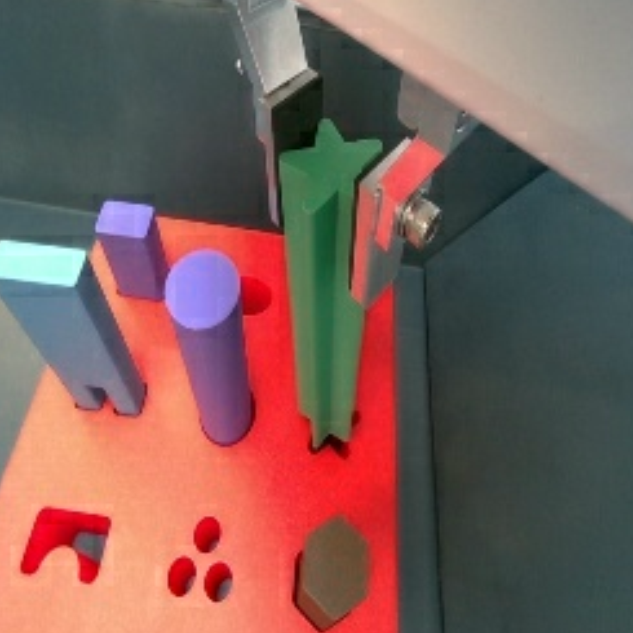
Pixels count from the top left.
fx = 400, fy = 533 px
Of the spot at pixel x=572, y=202 and the spot at pixel x=251, y=541, the more distant from the viewpoint is the spot at pixel x=572, y=202.
Of the spot at pixel x=236, y=45 and the spot at pixel x=166, y=497, the camera is closer to the spot at pixel x=166, y=497.
From the lens, the spot at pixel x=448, y=414 is about 308 mm away.
Along the camera's viewing axis, the spot at pixel x=244, y=404 is 230 mm out.
